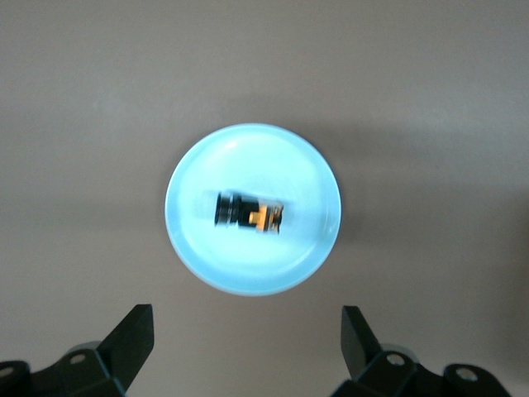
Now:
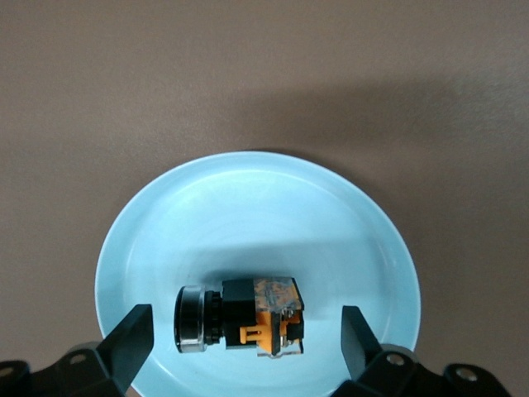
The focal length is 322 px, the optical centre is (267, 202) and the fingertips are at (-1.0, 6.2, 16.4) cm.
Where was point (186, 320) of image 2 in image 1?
[223, 207]
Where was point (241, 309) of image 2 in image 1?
[251, 205]
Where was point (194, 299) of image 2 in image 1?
[227, 198]
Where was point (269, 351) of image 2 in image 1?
[262, 230]
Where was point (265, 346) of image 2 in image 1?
[260, 226]
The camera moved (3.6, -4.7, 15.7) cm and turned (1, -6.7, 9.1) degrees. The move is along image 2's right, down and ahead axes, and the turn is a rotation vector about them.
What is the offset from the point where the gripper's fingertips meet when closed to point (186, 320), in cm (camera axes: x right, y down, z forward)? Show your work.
In image 1: (223, 207)
Lens distortion: small
Corrected for the turn = (223, 207) rotated by (-1, 6.7, -9.1) degrees = (263, 216)
Disparity in y = 216 − 320 = -104 px
Pixels from centre = 216 − 202 = 14 px
Depth = (focal length × move down − pixels from centre × move ahead) / disparity = (322 × (-4.7) − 14 × 15.7) / (-104) = (-1513.4 − 219.8) / (-104) = -1733.2 / (-104) = 16.7 cm
Right of the camera = (x − centre x) × depth / focal length = (186 − 267) × 16.7 / 322 = -4.2 cm
Down from the camera = (y − centre y) × depth / focal length = (320 − 202) × 16.7 / 322 = 6.1 cm
From the fingertips = (right, down, depth) − fingertips = (-4.2, 6.1, 16.7) − (-1.0, 6.2, 16.4) = (-3.2, -0.1, 0.3) cm
Between the fingers? maybe
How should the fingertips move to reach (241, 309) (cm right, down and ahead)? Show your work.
In image 1: (251, 205)
Lens distortion: small
Corrected for the turn = (251, 205) rotated by (-1, 6.7, -9.1) degrees = (290, 210)
Disparity in y = 210 − 309 = -99 px
Pixels from centre = 210 − 202 = 8 px
Depth = (focal length × move down − pixels from centre × move ahead) / disparity = (322 × (-4.7) − 8 × 15.7) / (-99) = (-1513.4 − 125.6) / (-99) = -1639 / (-99) = 16.6 cm
Right of the camera = (x − centre x) × depth / focal length = (241 − 267) × 16.6 / 322 = -1.3 cm
Down from the camera = (y − centre y) × depth / focal length = (309 − 202) × 16.6 / 322 = 5.5 cm
From the fingertips = (right, down, depth) − fingertips = (-1.3, 5.5, 16.6) − (-1.0, 6.2, 16.4) = (-0.3, -0.7, 0.2) cm
Between the fingers? yes
